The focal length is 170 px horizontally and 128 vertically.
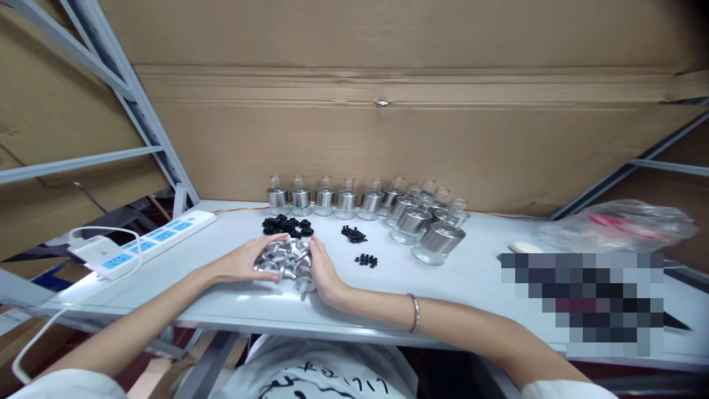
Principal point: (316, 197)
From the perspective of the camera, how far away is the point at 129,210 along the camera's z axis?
974 mm

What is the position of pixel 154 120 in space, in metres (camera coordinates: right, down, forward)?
(-0.387, -0.245, 0.417)

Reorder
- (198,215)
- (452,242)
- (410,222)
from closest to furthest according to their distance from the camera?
(452,242) < (410,222) < (198,215)

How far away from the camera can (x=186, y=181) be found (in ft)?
1.760

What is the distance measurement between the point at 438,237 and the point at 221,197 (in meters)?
0.596

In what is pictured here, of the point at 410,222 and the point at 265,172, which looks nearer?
the point at 410,222

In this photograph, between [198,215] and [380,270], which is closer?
[380,270]

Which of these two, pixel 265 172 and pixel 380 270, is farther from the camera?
pixel 265 172

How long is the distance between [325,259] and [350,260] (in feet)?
0.321

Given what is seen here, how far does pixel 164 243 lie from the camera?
1.222ft

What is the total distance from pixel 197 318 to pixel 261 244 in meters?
0.154

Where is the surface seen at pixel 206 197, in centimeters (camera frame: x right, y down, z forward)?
(-36.8, -0.7, 58.7)

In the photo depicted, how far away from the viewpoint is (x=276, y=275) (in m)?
0.282

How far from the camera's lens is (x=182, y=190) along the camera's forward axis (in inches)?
21.26

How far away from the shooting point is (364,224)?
478 mm

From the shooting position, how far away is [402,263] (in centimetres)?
35.0

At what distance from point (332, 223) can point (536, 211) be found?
0.638 meters

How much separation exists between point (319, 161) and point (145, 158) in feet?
1.489

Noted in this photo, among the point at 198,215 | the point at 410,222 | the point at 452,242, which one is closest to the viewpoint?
the point at 452,242

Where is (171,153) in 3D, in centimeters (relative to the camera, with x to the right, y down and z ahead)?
(-39.6, -16.2, 47.5)

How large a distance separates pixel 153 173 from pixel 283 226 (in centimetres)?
41.4

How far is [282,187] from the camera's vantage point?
19.01 inches

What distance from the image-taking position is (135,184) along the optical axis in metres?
0.468
